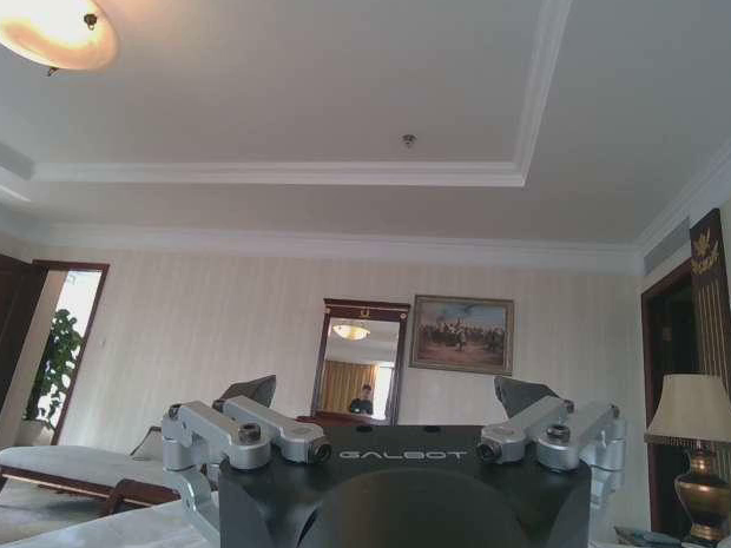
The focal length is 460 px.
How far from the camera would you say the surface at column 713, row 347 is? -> 8.0 feet.
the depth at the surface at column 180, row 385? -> 13.4 feet from the camera.
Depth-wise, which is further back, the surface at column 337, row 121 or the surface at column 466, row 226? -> The farther one is the surface at column 466, row 226.
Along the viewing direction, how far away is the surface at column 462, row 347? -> It's roughly 12.2 feet from the lens.
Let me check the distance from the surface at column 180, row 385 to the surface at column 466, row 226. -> approx 9.3 feet
